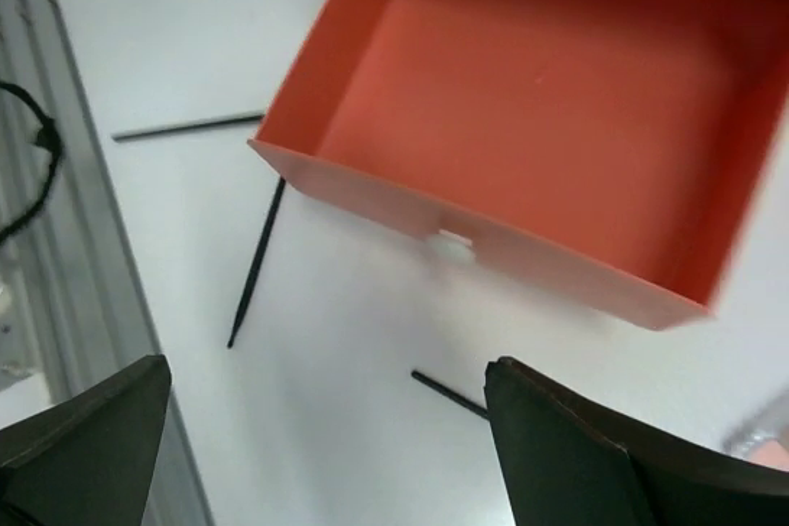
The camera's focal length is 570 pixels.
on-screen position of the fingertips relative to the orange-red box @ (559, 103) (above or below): below
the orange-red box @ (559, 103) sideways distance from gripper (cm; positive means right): 13.4
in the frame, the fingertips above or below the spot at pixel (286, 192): below
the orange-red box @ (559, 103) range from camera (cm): 32.7
